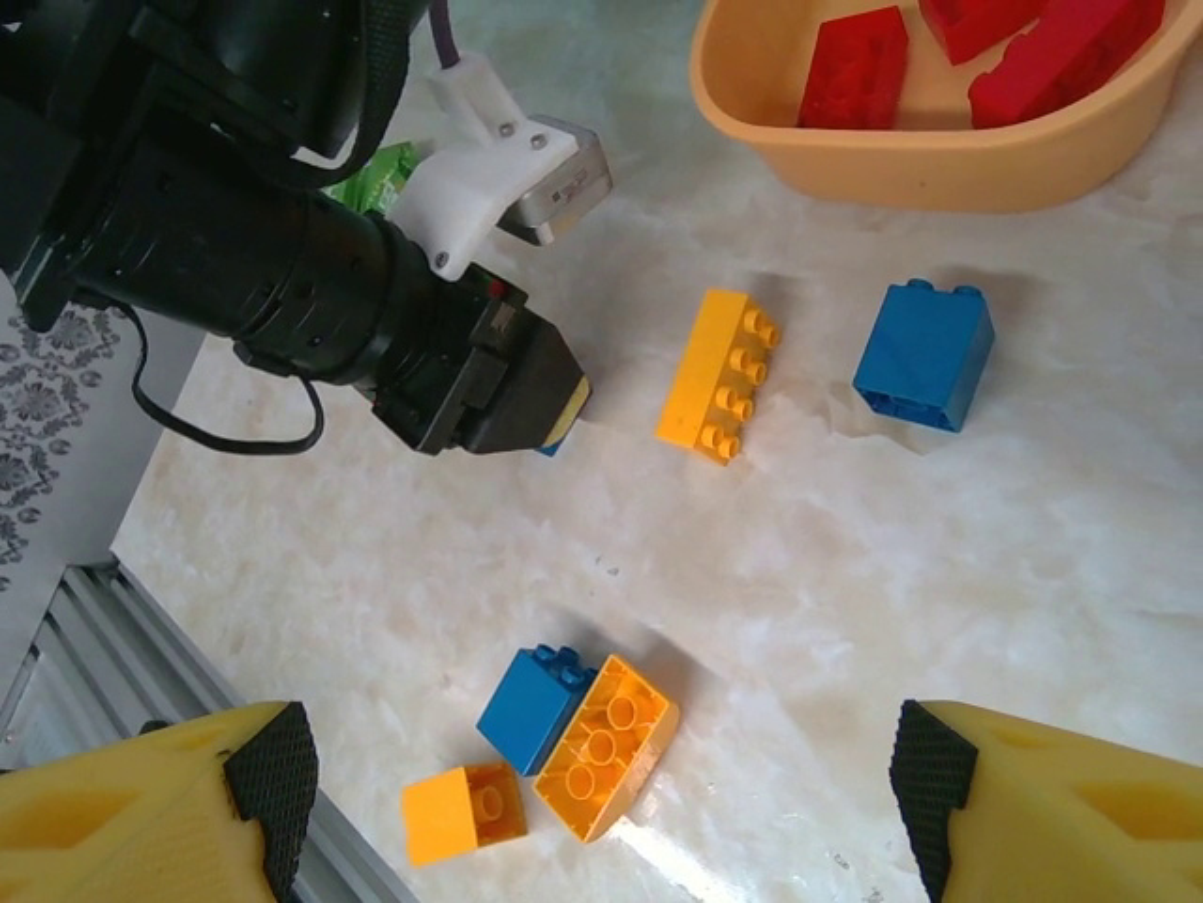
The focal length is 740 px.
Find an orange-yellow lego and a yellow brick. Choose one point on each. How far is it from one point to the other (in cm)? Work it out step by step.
Orange-yellow lego: pixel (724, 365), depth ≈ 28.3 cm
Yellow brick: pixel (461, 809), depth ≈ 29.6 cm
Difference in the image plane ≈ 20.5 cm
Depth difference = 29.6 - 28.3 = 1.3 cm
Total distance = √(difference in the image plane² + depth difference²) = √(20.5² + 1.3²) = 20.5 cm
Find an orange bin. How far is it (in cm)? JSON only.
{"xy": [754, 46], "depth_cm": 30.6}
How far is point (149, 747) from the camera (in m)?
0.08
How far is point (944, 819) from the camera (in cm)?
8.2
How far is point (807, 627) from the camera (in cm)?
27.2
